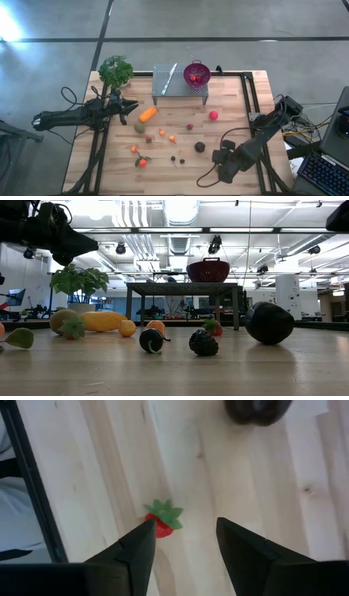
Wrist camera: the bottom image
How much lateral travel brings the tool tip in line with the green leaf cap located at (163, 520)?
[A] left: 21 millimeters [B] right: 21 millimeters
[A] left: 21 millimeters
What depth does the camera see the green leaf cap located at (163, 520) at?
[A] 197 millimeters [B] 325 millimeters
[A] 197 millimeters
